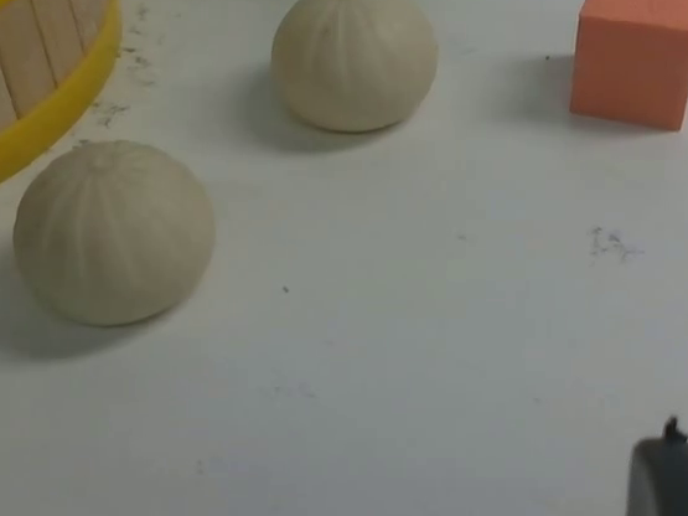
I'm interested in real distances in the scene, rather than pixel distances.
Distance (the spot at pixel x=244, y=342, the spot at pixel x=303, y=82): 8.7 cm.
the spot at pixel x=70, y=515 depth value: 25.8 cm.
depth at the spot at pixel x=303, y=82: 33.4 cm.
